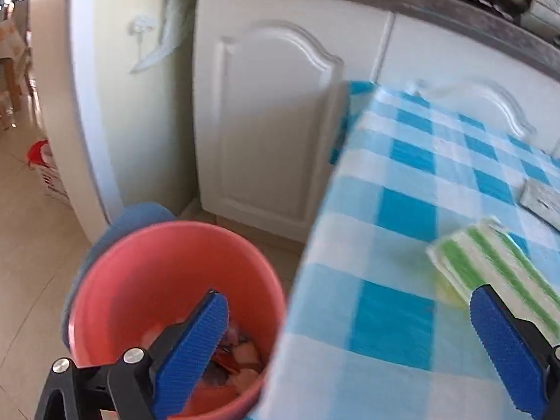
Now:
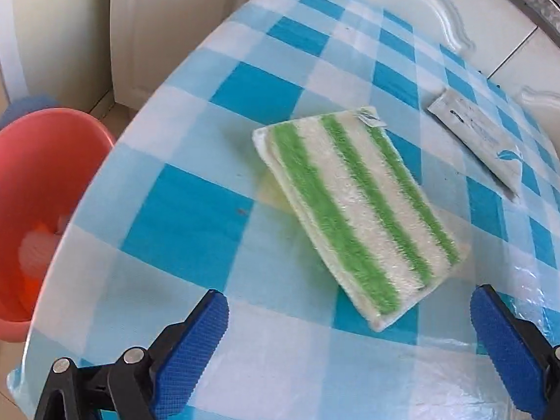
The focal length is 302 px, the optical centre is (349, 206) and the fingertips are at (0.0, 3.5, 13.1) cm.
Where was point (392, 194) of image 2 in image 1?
[525, 280]
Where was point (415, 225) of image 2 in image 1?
[544, 299]
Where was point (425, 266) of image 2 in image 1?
[556, 327]
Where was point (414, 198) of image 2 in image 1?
[538, 280]
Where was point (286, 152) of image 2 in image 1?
[454, 262]
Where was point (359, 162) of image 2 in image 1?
[500, 260]
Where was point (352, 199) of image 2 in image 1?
[504, 289]
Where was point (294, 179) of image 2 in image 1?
[465, 282]
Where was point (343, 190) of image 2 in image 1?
[497, 283]
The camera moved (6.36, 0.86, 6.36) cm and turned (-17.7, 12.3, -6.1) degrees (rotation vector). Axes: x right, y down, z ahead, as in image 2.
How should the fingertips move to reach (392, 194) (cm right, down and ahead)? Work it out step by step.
In image 1: (525, 280)
Lens distortion: too large to triangulate
Estimated depth ~ 17.8 cm
Right of the camera = (x - centre x) * depth / focal length = (392 - 349) * 17.8 / 302 = 2.5 cm
Down from the camera = (y - centre y) * depth / focal length = (194 - 206) * 17.8 / 302 = -0.7 cm
Offset = (right, down, depth) - fingertips = (2.5, -0.7, 17.8) - (0.0, 3.5, 13.1) = (2.5, -4.2, 4.7) cm
If I closed now, would that point be between the fingertips? no
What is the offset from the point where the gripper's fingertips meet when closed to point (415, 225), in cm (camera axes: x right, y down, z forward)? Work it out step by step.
In image 1: (544, 299)
Lens distortion: too large to triangulate
Estimated depth ~ 17.4 cm
Right of the camera = (x - centre x) * depth / focal length = (415 - 349) * 17.4 / 302 = 3.8 cm
Down from the camera = (y - centre y) * depth / focal length = (225 - 206) * 17.4 / 302 = 1.1 cm
Offset = (right, down, depth) - fingertips = (3.8, 1.1, 17.4) - (0.0, 3.5, 13.1) = (3.8, -2.4, 4.3) cm
If I closed now, would that point be between the fingertips? no
